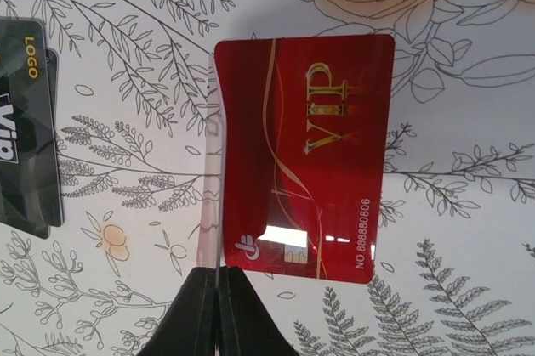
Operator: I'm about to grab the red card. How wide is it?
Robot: Best guess: 5.2 cm.
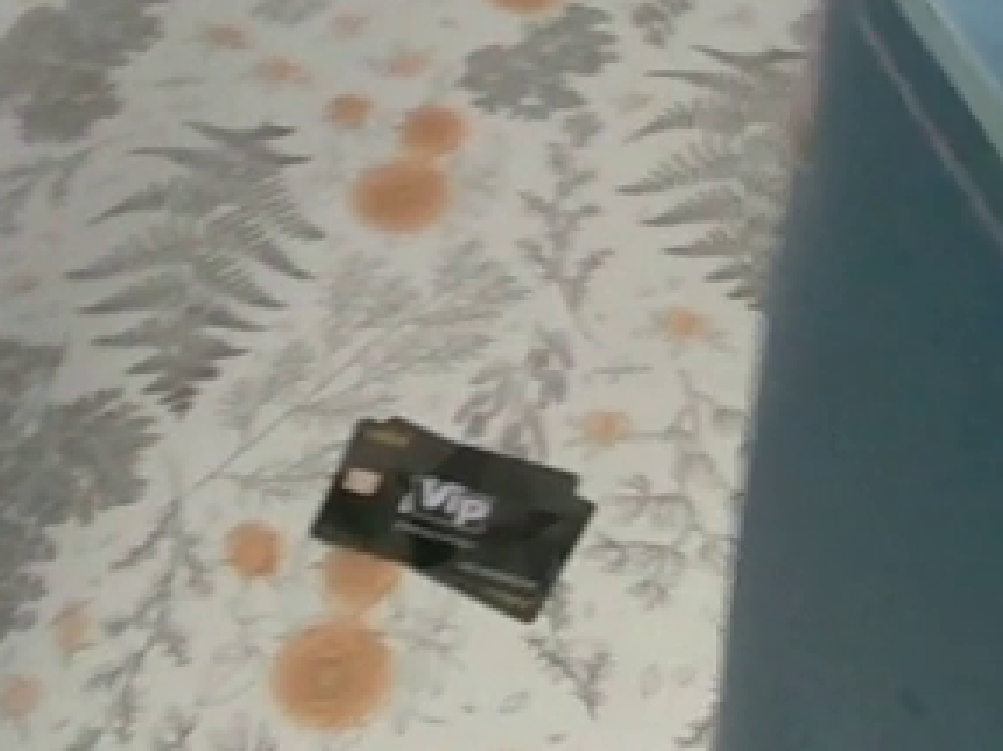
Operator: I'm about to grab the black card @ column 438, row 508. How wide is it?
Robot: Best guess: 5.2 cm.
